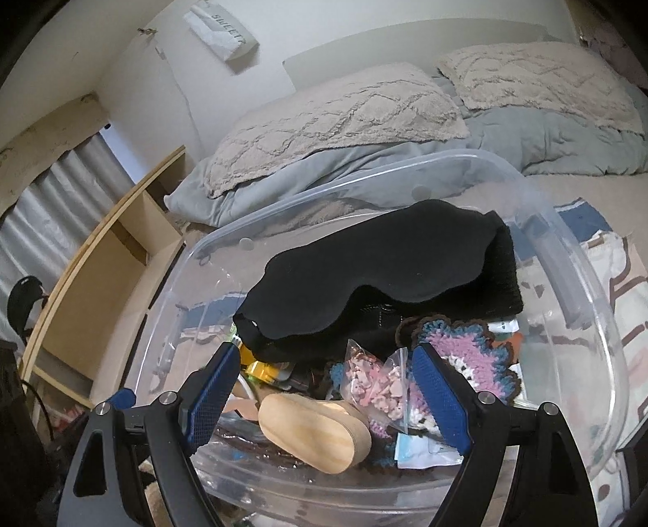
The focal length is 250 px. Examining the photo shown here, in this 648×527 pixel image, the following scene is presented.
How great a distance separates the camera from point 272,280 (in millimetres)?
240

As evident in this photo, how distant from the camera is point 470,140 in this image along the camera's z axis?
0.43 m

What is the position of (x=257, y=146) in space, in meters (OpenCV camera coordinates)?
(-0.170, -0.301, 0.584)

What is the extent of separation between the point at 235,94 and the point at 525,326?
1.09m

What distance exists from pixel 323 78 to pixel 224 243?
79.5 centimetres

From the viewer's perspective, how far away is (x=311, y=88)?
65.2 centimetres

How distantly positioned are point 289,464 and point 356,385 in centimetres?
11.2

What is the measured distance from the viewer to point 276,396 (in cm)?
16.6

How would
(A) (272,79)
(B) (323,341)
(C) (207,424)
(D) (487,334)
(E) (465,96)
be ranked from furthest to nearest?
(A) (272,79), (E) (465,96), (B) (323,341), (D) (487,334), (C) (207,424)

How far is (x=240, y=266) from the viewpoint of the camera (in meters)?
0.32

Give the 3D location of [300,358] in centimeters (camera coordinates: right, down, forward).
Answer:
(-2.1, 8.1, 20.5)

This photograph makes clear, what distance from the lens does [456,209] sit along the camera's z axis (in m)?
0.19

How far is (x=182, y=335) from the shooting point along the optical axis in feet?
0.85

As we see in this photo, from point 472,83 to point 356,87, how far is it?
0.971 feet

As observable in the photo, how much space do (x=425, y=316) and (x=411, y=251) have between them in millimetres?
51

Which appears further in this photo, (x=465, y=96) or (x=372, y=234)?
(x=465, y=96)

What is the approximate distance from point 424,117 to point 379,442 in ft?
1.88

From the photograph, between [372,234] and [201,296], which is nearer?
[372,234]

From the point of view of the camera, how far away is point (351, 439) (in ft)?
0.40

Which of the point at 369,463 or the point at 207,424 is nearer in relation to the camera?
the point at 207,424

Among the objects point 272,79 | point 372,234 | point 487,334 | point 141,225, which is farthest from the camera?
point 141,225

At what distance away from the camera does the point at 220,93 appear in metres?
0.78

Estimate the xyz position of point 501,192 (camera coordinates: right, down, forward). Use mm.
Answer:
(144, -61, 164)
